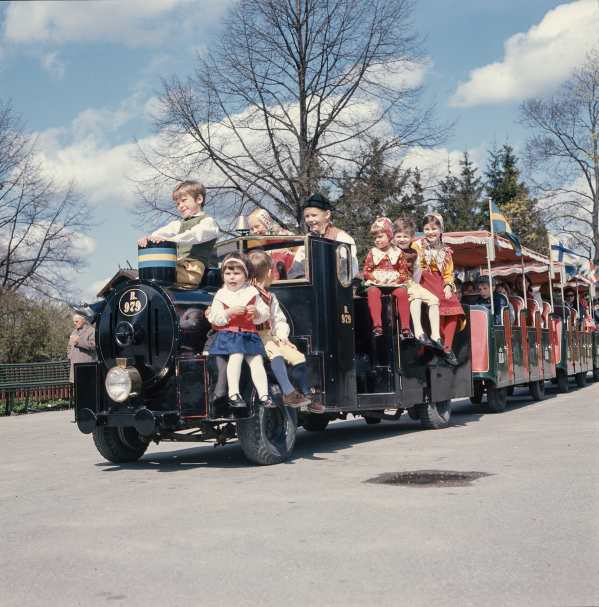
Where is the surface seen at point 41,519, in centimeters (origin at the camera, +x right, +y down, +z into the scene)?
(-171, 144, 524)

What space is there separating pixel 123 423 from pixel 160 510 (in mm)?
1698

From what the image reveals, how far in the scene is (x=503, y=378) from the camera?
1213 centimetres

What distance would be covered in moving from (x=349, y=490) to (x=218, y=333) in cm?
189

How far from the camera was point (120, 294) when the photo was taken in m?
7.12

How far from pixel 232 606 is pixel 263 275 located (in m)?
4.18

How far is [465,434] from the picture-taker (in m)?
9.26

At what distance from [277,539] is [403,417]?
335 inches

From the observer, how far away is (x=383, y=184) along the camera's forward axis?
2236 centimetres

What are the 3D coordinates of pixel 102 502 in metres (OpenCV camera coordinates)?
(-1.42, 1.44, 5.69)

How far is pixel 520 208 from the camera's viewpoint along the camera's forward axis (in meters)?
40.5

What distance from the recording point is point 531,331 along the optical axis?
45.9 feet

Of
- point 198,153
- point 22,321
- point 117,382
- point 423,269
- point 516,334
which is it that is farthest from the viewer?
point 198,153

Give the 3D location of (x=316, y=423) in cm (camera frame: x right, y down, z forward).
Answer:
(22, 156, 1025)

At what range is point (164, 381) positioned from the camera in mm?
6828

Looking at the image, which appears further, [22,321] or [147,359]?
[22,321]

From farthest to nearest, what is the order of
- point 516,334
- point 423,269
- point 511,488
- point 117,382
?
point 516,334, point 423,269, point 117,382, point 511,488

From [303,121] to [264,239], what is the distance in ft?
50.0

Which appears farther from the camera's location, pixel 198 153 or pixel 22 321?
pixel 198 153

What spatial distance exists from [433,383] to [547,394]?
325 inches

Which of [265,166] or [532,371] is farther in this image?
[265,166]

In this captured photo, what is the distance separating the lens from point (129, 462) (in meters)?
7.86

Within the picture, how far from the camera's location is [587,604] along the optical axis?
331cm
